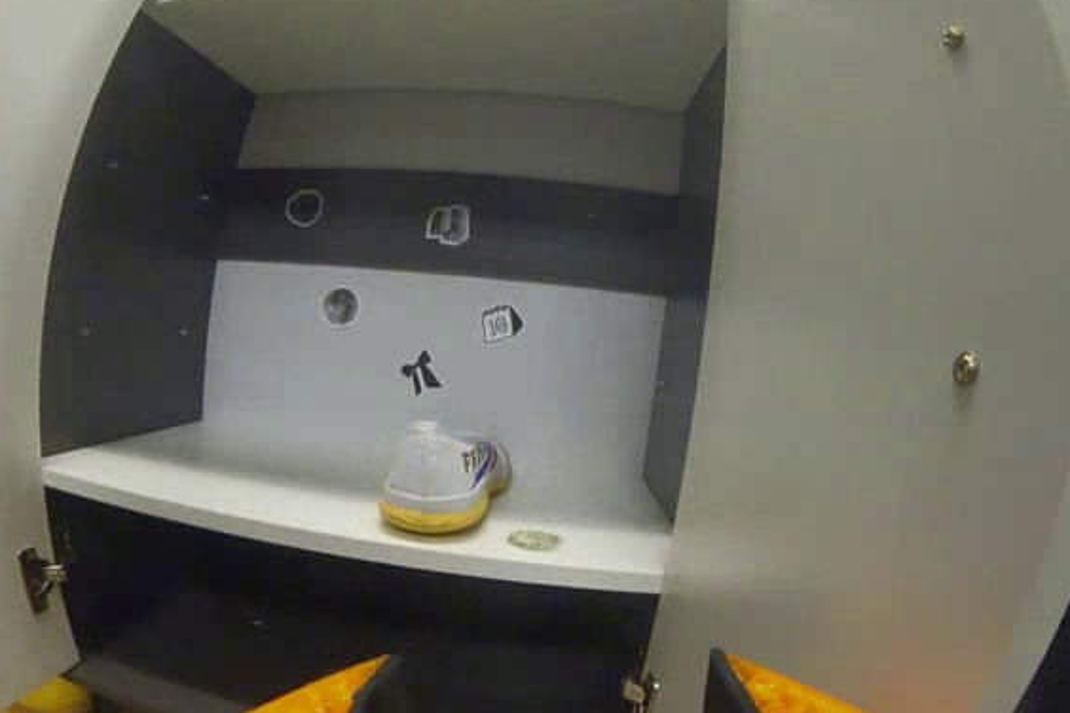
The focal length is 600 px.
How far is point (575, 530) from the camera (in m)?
0.402
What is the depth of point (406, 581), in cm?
59.0
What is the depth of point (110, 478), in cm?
34.6
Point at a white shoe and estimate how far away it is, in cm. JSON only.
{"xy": [452, 469], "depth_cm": 35.5}
